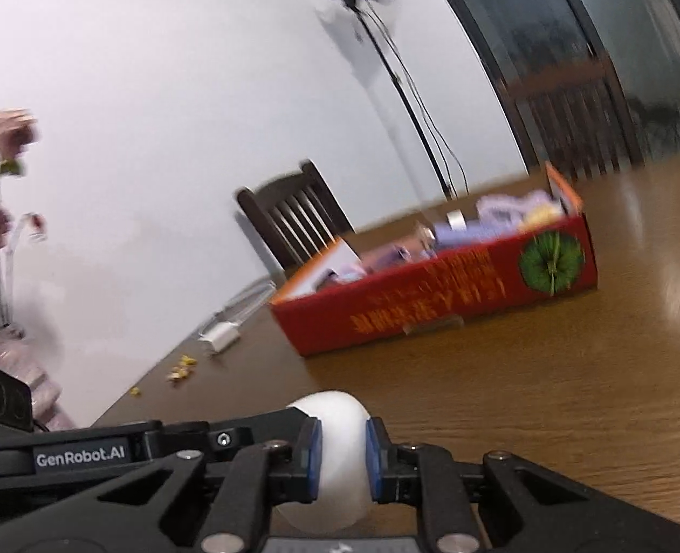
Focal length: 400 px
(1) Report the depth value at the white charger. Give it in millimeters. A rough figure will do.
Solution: 615 mm.
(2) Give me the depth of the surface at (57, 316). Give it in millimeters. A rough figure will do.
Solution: 615 mm.
